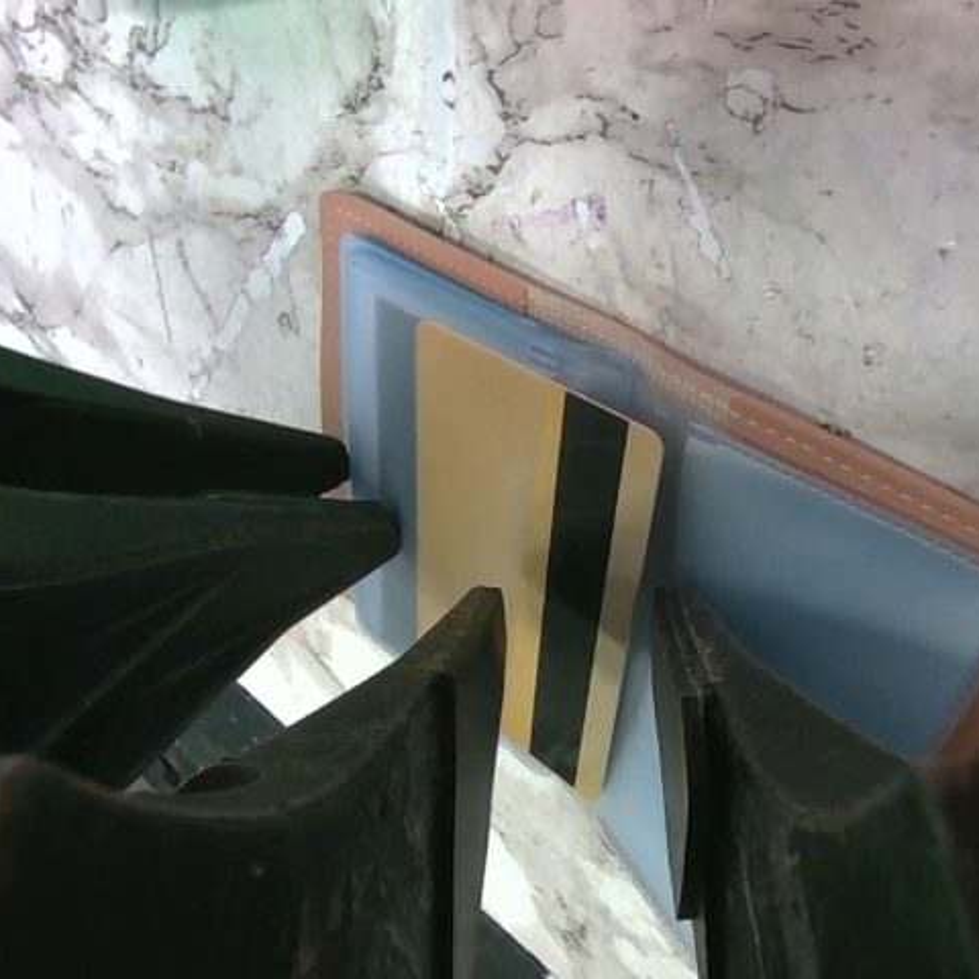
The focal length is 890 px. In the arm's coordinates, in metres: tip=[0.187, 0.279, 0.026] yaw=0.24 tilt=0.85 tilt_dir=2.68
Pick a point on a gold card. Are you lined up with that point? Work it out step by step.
Gold card: pixel (541, 468)
Spot straight below the gripper: (609, 589)
Error right in the image ≈ -0.015 m
Error up in the image ≈ 0.019 m
Image right, in the arm's axes = (cos(yaw), sin(yaw)) = (cos(0.24), sin(0.24)) = (0.971, 0.238)
Image up, in the arm's axes = (-sin(yaw), cos(yaw)) = (-0.238, 0.971)
Move = error right × image right + error up × image up = -0.015 × (0.971, 0.238) + 0.019 × (-0.238, 0.971) = (-0.019, 0.015) m
Goal = tip + move = (0.187, 0.279) + (-0.019, 0.015) = (0.168, 0.294) m
Distance to move = √((-0.019)² + 0.015²) = 0.024 m
Lined up (within 0.02 m)? 0.024 ≥ 0.02, so no
